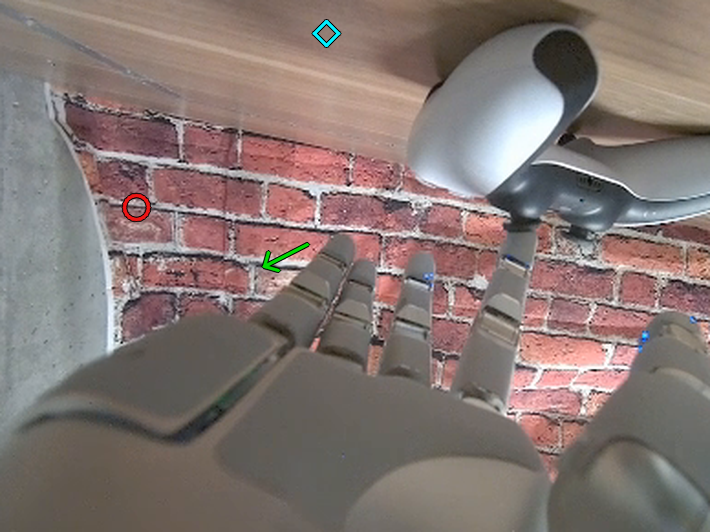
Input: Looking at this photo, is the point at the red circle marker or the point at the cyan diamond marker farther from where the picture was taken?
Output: The point at the red circle marker.
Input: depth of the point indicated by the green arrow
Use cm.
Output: 81.1 centimeters.
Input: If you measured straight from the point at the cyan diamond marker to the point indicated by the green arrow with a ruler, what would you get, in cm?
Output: 66.4 centimeters.
